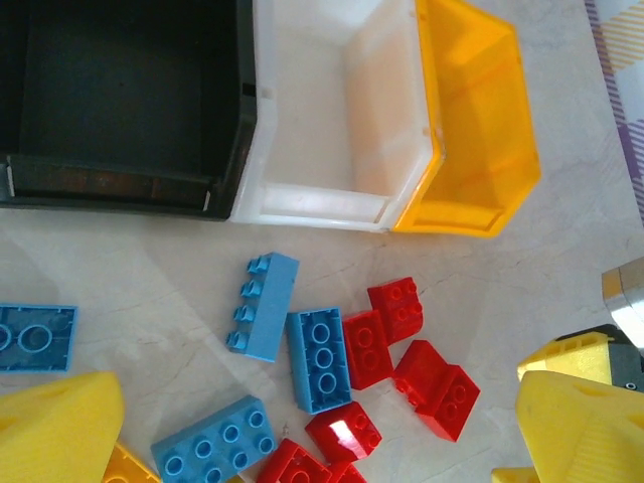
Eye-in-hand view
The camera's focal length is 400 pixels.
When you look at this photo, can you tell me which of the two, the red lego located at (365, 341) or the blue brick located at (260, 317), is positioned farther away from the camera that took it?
The more distant is the red lego.
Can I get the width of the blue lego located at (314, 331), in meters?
Somewhere near 0.036 meters.
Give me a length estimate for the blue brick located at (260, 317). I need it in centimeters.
My estimate is 6.2 centimeters.
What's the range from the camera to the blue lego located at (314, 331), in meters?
0.265 meters or so.
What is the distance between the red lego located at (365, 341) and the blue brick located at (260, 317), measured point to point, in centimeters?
Somewhere around 8.6 centimeters.
